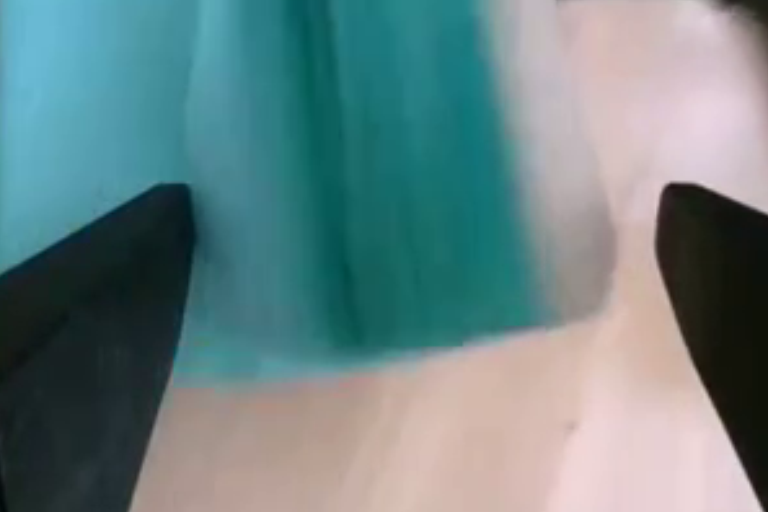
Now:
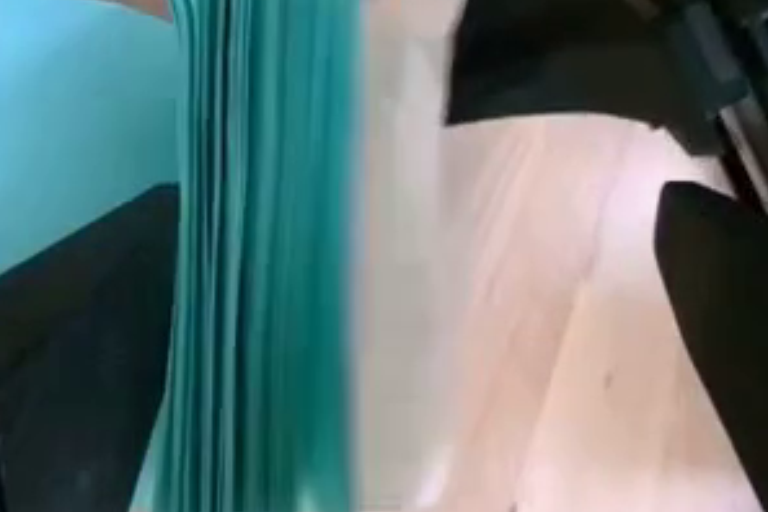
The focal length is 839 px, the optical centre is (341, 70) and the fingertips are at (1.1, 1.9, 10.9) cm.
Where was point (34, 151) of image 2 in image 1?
[81, 45]
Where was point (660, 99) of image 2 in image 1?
out of view
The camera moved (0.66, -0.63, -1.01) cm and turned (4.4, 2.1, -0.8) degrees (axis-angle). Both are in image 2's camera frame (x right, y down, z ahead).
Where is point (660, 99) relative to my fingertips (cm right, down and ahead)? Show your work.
Match in image 1: out of view, so can't triangulate
Estimated depth ≈ 15.6 cm
Right of the camera = (x - centre x) * depth / focal length = (660 - 341) * 15.6 / 839 = 5.9 cm
Down from the camera = (y - centre y) * depth / focal length = (99 - 70) * 15.6 / 839 = 0.5 cm
Offset = (right, down, depth) - fingertips = (5.9, 0.5, 15.6) - (1.1, 1.9, 10.9) = (4.8, -1.4, 4.7) cm
If I closed now, would that point be between the fingertips? no
